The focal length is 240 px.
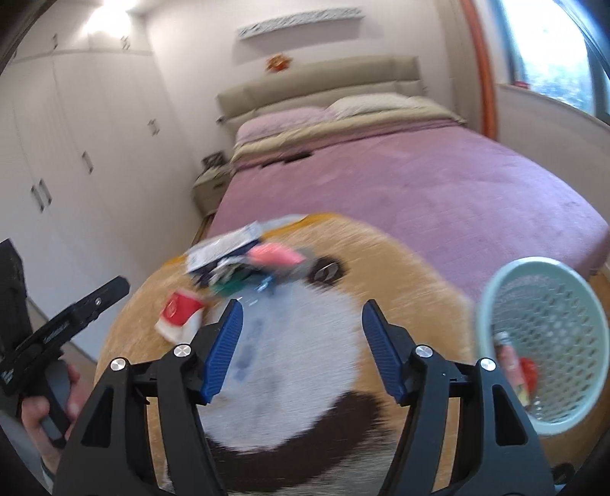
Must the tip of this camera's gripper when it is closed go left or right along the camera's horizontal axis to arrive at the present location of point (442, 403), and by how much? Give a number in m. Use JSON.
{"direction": "right", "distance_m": 0.040}

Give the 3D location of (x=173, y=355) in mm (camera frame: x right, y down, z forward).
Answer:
(-49, 40, 71)

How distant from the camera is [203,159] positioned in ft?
7.102

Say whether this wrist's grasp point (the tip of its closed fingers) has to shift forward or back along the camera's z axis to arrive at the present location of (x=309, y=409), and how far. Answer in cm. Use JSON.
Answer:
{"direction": "forward", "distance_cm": 5.9}

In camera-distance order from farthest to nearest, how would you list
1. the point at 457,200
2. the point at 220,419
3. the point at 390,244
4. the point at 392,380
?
the point at 457,200 → the point at 390,244 → the point at 220,419 → the point at 392,380

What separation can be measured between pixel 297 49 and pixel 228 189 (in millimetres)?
1539

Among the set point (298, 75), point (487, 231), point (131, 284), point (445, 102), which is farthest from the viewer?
point (445, 102)

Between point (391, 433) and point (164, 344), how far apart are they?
0.319 metres

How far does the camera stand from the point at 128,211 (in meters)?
1.162

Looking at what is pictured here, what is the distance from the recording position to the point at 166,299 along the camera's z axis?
1.151ft

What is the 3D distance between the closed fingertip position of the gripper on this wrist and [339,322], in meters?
0.138

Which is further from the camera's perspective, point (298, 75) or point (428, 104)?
point (298, 75)

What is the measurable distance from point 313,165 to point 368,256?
984 millimetres

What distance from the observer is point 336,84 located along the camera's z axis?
5.447ft

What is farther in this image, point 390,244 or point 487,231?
point 487,231

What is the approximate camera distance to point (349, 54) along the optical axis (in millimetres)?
1614

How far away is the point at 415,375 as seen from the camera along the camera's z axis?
0.067 m

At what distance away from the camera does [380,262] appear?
297 millimetres

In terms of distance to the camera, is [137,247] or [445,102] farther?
[445,102]

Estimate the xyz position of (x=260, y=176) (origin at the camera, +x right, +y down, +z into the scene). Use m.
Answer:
(-0.252, -0.404, 1.272)

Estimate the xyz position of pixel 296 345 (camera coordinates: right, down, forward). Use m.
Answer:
(-0.010, 0.108, 0.247)

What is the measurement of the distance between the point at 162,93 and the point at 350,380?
8.379 ft

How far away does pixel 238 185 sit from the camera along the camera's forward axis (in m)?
1.276

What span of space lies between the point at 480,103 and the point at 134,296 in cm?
258.8

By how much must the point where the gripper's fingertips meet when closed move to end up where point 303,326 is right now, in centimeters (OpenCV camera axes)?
(-0.3, 5.4, 13.4)

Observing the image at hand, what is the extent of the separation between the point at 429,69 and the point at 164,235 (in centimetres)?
287.2

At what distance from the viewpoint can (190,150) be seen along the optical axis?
82.21 inches
